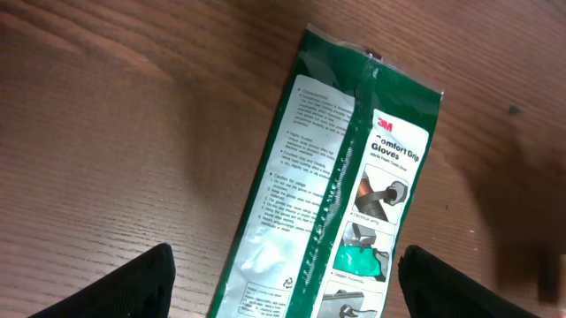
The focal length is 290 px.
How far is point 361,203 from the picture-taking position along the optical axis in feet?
0.747

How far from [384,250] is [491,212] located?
0.429 ft

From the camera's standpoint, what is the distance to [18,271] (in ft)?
0.587

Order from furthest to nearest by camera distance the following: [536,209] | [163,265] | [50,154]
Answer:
[536,209] > [50,154] > [163,265]

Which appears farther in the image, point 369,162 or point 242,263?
point 369,162

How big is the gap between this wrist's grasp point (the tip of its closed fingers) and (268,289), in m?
0.128

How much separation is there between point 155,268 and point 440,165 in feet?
0.843

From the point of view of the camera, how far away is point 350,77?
237mm

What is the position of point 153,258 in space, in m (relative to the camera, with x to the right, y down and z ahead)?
(-0.040, 0.030, 0.086)

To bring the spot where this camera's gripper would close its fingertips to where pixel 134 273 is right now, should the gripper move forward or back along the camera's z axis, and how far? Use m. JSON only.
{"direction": "back", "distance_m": 0.020}

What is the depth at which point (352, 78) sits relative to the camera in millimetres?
238

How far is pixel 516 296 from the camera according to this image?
283 millimetres

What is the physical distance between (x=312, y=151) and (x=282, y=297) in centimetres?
11.0

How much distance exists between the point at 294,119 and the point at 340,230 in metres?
0.093

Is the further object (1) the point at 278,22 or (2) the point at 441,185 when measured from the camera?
(2) the point at 441,185

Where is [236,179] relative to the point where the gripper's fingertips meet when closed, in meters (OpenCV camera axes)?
(-0.035, -0.019, 0.121)

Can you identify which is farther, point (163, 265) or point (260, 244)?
point (260, 244)

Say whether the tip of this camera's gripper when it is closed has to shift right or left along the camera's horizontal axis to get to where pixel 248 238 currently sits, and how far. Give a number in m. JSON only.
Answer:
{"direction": "left", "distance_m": 0.025}

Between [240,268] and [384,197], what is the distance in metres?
0.126

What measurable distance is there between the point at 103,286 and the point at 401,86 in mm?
256

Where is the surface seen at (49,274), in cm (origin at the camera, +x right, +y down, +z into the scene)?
(-15.2, 7.4, 18.3)

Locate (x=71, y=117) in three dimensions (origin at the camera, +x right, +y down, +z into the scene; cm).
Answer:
(-14.2, -2.8, 18.9)

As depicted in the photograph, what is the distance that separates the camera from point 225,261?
0.695ft

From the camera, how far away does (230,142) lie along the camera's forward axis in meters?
0.216

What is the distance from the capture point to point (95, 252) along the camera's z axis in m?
0.190

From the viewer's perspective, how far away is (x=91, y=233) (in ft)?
0.623

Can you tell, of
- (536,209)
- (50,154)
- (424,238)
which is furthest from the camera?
(536,209)
